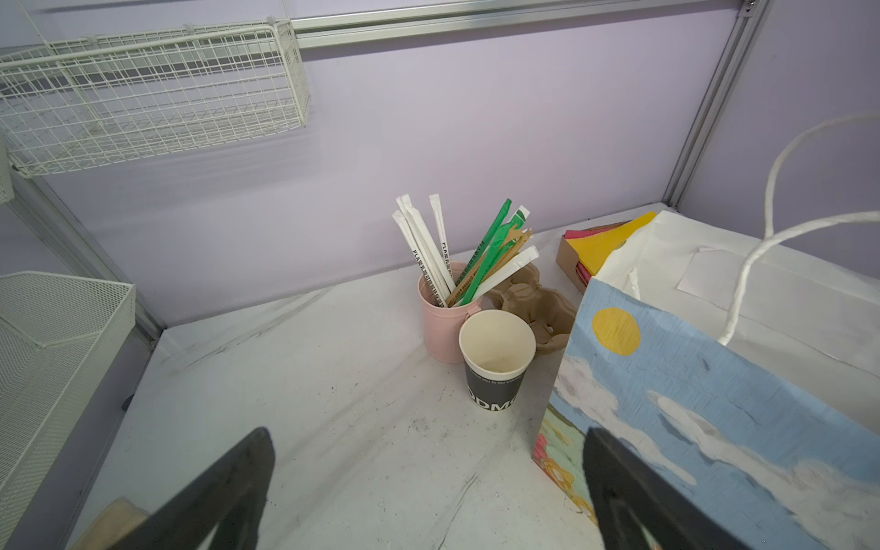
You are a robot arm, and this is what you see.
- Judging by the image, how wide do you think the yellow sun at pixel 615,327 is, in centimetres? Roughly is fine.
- ~3 centimetres
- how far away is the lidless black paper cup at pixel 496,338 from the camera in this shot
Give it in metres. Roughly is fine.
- ~0.41 metres
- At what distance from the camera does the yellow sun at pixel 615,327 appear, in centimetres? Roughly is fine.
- ~20 centimetres
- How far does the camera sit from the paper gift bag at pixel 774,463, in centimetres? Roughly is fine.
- ~15 centimetres
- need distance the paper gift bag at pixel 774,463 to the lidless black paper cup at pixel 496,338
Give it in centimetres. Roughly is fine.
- ~27 centimetres
